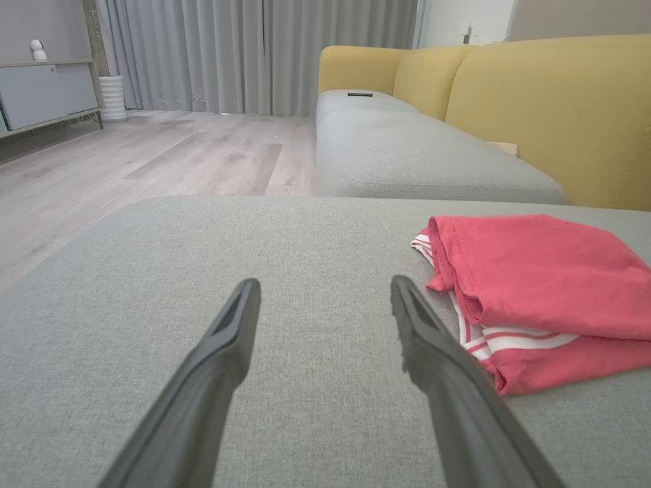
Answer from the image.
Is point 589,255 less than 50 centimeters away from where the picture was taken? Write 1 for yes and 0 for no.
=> 1
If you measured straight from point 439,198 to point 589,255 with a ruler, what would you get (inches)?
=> The distance is about 18 inches.
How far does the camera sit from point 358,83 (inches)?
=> It's about 110 inches away.
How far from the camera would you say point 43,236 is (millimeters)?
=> The depth is 1105 millimeters.
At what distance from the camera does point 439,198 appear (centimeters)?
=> 74 centimeters.
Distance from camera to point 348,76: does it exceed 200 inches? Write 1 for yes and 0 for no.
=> 0
